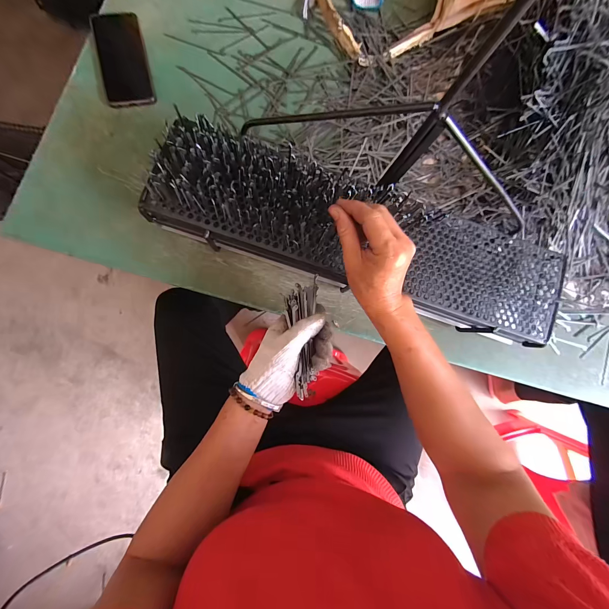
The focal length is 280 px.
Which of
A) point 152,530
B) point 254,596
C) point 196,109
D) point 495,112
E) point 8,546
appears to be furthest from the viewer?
point 8,546

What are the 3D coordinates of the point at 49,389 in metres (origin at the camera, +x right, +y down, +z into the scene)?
(-0.881, 0.292, 0.951)

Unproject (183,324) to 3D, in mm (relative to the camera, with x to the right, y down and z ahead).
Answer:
(-235, 39, 537)

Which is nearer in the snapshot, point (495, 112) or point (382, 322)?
point (382, 322)

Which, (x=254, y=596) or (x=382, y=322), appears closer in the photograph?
(x=254, y=596)

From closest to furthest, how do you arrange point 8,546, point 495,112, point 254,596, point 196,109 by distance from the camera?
point 254,596, point 196,109, point 495,112, point 8,546

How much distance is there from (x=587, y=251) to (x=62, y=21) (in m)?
1.84

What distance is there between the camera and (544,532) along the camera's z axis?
220 mm

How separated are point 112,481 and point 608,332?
4.658 ft

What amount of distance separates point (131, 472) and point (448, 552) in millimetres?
1074

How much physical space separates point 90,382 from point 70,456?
0.25m

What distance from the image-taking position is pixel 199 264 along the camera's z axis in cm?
44.1

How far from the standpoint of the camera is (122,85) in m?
0.46

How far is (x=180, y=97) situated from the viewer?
473 millimetres

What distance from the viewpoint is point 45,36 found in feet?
3.49

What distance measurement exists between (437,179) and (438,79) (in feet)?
0.67

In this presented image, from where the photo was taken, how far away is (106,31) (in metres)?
0.46

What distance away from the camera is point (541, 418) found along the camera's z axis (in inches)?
43.66

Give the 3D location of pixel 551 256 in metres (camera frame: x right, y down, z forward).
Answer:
(0.378, -0.074, 0.421)

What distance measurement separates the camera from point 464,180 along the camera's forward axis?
513 mm

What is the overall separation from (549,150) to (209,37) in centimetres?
63.1

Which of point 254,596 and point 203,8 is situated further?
point 203,8

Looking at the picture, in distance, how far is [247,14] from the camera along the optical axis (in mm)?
511
